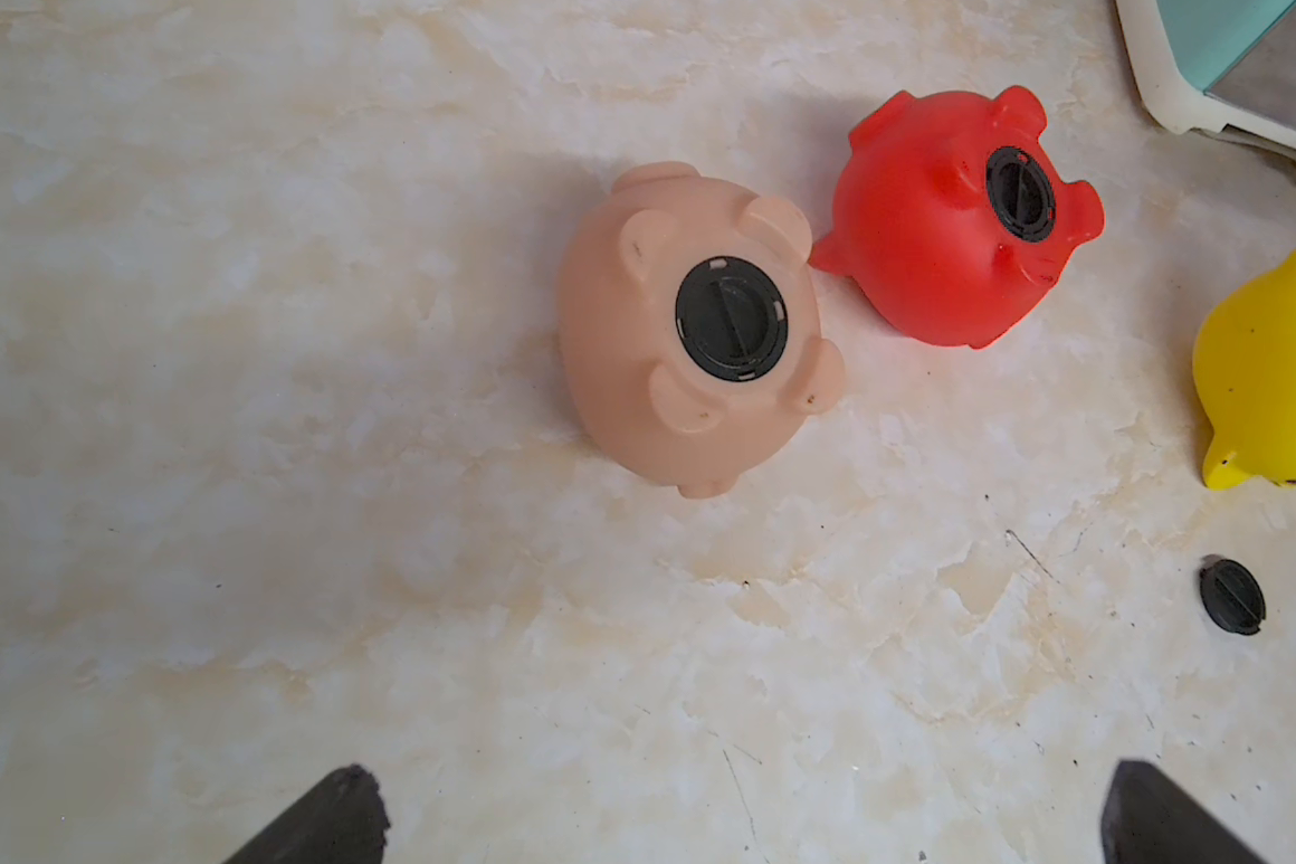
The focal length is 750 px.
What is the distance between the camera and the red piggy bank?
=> ~12.8 in
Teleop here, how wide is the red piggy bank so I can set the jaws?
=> ~4.5 in
